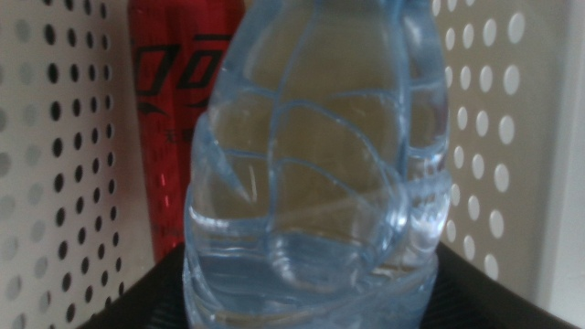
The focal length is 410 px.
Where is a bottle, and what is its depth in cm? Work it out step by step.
Location: (309, 154)
Edges: (191, 164), (441, 164)
Span in the image = 441 − 191 = 250 px
Physical span ≈ 12.3 cm
Depth = focal length × physical span ÷ span in the image = 410 × 12.3 ÷ 250 = 20.2 cm
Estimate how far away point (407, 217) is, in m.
0.19
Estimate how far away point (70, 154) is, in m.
0.19
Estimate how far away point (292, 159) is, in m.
0.19
